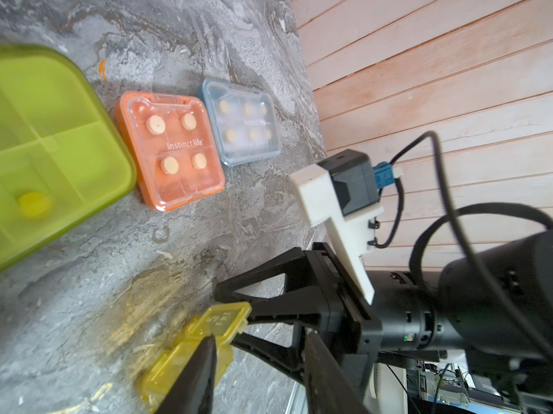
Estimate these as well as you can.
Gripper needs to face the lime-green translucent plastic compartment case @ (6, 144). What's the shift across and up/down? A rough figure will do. left: 4 in / up: 3 in
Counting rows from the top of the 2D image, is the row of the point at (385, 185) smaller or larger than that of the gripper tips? smaller
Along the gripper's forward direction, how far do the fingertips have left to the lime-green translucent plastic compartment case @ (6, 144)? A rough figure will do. 1 in
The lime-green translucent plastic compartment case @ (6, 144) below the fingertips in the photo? no
